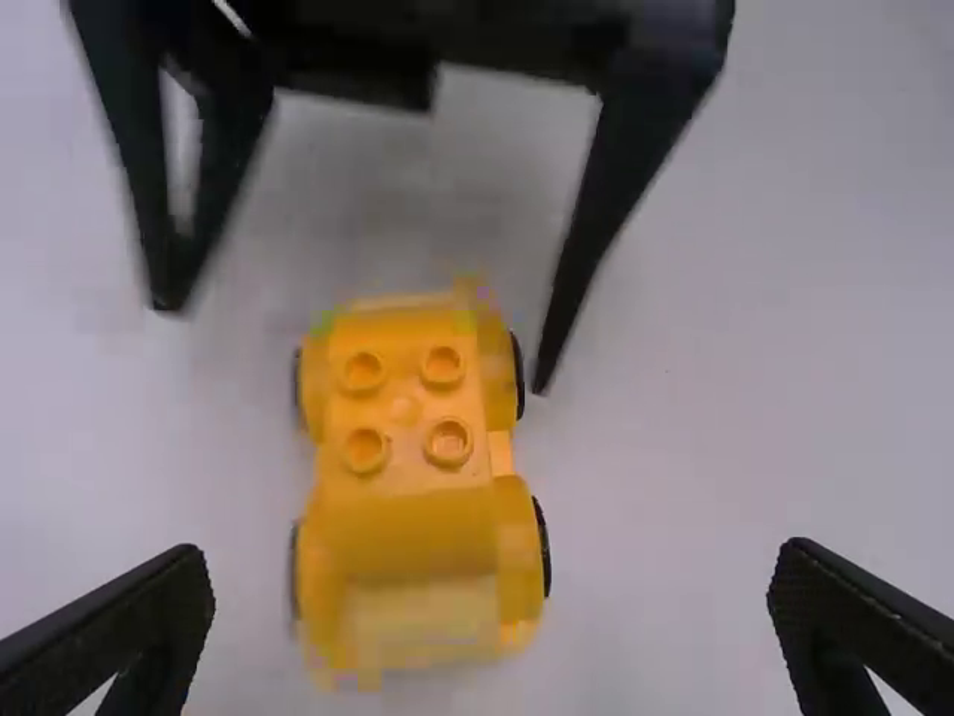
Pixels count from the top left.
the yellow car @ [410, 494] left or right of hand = left
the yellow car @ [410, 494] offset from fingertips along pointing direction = 0.025 m
